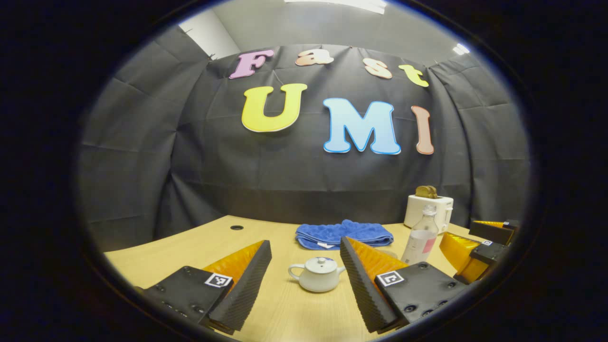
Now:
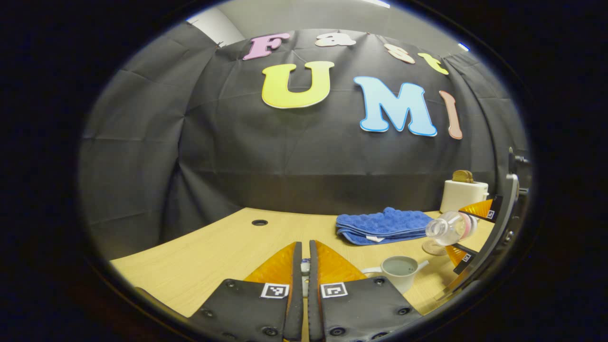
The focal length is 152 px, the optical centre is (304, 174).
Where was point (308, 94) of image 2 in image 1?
[280, 119]
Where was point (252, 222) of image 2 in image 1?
[231, 227]
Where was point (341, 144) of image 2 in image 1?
[306, 164]
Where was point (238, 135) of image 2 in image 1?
[221, 153]
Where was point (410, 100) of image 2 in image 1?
[376, 120]
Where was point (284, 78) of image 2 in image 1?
[261, 101]
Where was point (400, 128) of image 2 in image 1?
[361, 148]
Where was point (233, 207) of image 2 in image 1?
[217, 214]
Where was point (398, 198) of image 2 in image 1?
[360, 212]
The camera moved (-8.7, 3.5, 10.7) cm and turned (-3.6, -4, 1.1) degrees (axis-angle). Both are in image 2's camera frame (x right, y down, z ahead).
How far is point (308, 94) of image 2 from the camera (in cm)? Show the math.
Match in image 1: (280, 119)
Lens distortion: too large to triangulate
Estimated depth: about 55.9 cm
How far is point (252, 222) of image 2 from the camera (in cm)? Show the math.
Match in image 1: (231, 227)
Lens distortion: too large to triangulate
Estimated depth: about 48.1 cm
